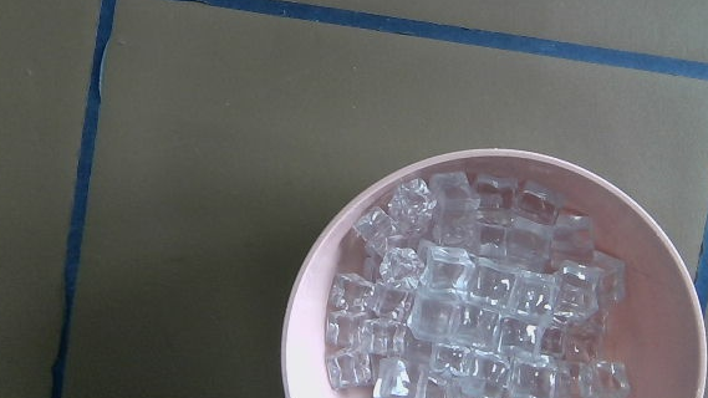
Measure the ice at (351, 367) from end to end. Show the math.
Actual size ≈ 2.4 cm
Edge pixels: (328, 371), (370, 365)
Size in the image = √((370 - 328)² + (371 - 365)²) = 42 px
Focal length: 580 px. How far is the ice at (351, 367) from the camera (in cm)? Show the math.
Depth = focal length × actual size / size in the image = 580 × 2.4 / 42 = 33.1 cm
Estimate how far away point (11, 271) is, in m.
0.384
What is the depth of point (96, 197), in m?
0.380
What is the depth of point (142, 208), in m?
0.378
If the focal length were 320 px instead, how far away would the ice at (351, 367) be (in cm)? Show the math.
Depth = focal length × actual size / size in the image = 320 × 2.4 / 42 = 18.3 cm
